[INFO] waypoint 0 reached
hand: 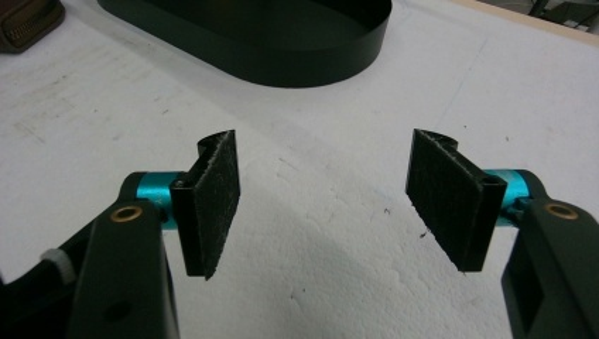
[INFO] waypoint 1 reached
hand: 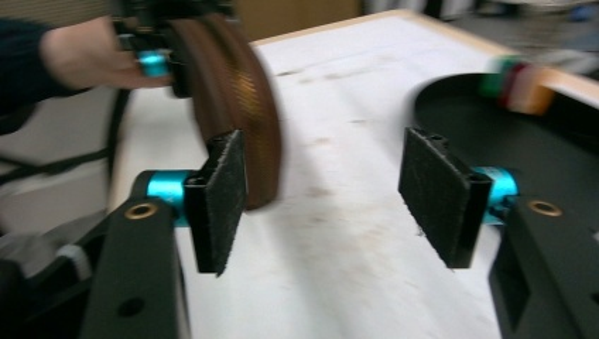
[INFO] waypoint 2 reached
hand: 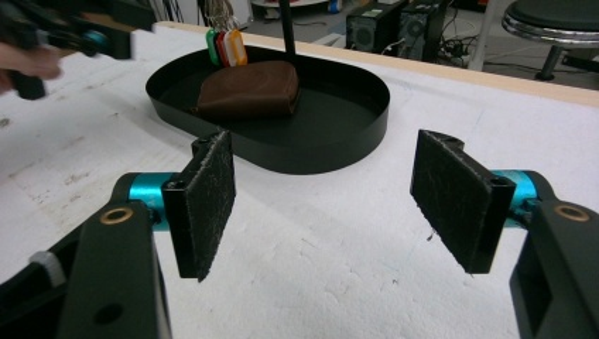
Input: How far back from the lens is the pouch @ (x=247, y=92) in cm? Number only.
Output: 32
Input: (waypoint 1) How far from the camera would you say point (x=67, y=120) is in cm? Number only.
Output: 187
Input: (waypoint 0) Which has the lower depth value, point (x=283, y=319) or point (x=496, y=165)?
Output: point (x=283, y=319)
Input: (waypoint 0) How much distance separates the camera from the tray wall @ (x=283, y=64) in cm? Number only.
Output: 20
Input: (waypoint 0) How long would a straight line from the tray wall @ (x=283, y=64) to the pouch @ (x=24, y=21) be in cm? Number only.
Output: 20
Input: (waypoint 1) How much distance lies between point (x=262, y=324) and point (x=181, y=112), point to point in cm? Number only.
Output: 30
